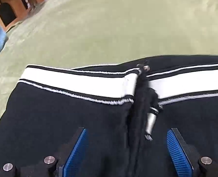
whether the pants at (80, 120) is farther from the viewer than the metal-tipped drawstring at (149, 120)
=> yes
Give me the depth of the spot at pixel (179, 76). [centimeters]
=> 15.9 cm
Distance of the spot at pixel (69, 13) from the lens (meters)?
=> 0.575 m
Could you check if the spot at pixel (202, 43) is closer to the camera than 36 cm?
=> yes
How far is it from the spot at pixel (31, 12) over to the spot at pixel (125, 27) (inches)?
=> 36.2 in
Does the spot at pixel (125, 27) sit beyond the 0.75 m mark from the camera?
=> no
